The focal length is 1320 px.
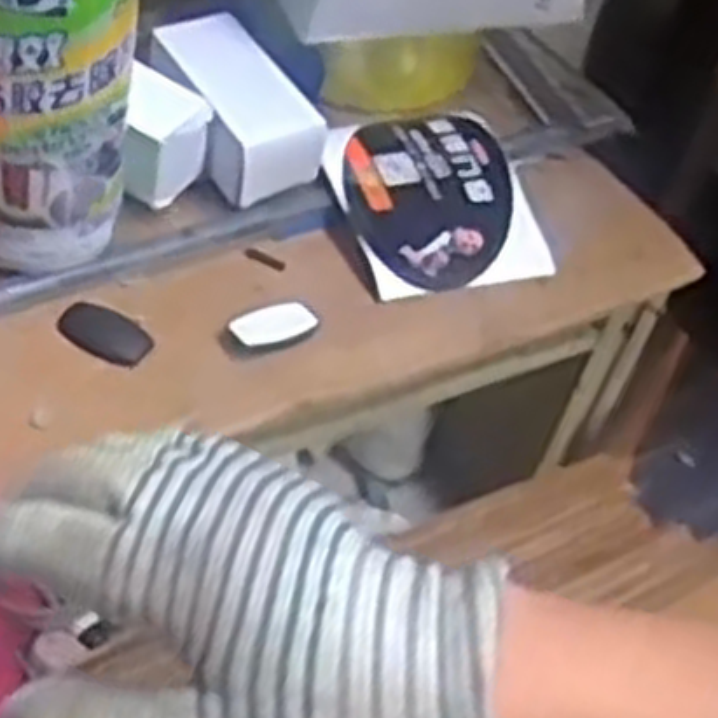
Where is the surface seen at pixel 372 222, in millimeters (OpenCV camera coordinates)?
(6, -58, 565)

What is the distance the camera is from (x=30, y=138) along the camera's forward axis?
457mm

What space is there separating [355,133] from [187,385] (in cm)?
16.0

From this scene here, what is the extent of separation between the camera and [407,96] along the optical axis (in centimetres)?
63.8

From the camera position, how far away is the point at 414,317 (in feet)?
1.80

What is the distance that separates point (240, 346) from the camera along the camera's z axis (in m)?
0.51

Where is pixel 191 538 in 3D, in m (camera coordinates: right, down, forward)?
(-0.043, 0.046, 0.345)

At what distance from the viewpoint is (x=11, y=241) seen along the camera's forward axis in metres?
0.49

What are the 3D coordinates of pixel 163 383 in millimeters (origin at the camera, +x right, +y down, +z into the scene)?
(-73, 9, 491)

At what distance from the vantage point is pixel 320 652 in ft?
1.14

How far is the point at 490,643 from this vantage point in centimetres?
36.0

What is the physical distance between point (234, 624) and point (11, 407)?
16.3cm

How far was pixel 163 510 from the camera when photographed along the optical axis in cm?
35.2

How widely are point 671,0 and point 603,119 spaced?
2.84 inches

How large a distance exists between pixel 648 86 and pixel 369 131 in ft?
0.57

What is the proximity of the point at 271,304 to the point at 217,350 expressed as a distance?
35 mm

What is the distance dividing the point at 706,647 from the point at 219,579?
140 mm

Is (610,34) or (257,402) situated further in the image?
(610,34)

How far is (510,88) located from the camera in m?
0.66

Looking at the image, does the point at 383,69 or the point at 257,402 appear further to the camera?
the point at 383,69
